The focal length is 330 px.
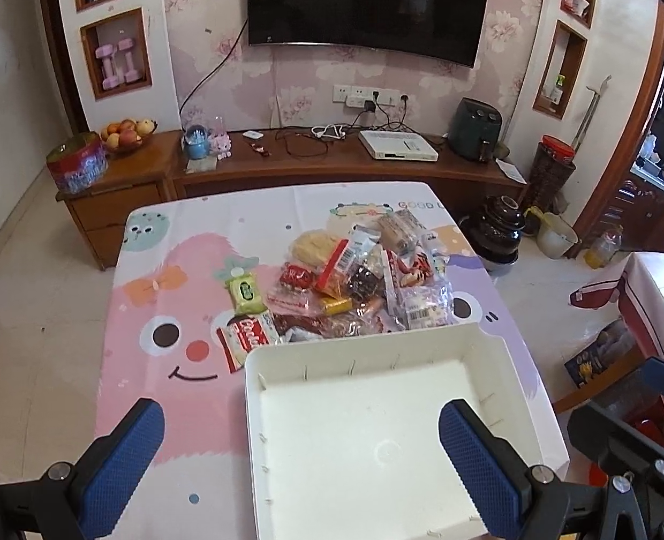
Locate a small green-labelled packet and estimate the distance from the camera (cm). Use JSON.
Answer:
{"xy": [243, 292], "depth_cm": 46.9}

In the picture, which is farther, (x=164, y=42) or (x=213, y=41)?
(x=213, y=41)

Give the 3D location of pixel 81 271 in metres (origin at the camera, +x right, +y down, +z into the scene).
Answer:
(-1.215, -0.031, 1.275)

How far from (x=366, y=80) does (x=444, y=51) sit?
427mm

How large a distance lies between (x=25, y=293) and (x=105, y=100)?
1.06 metres

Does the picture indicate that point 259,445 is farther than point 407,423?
No

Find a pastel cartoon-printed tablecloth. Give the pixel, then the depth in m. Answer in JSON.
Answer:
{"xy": [172, 331], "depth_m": 0.429}

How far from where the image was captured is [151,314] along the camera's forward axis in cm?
44.2

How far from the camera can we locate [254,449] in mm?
272

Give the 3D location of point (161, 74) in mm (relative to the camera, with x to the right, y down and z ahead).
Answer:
(-689, -866, 1092)

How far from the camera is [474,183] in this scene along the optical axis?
1.49 m

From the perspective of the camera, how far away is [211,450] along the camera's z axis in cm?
32.8

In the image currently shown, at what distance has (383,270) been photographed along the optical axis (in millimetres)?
478

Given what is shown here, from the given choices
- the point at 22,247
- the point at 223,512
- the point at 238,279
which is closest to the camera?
the point at 223,512

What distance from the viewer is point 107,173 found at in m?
1.03

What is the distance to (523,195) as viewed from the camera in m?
1.58

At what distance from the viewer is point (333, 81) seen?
139.8 cm

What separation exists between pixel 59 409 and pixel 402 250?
129.0cm

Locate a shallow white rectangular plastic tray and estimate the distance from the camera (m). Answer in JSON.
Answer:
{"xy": [385, 444], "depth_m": 0.354}

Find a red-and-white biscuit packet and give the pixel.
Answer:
(246, 339)

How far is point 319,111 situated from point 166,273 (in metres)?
1.31
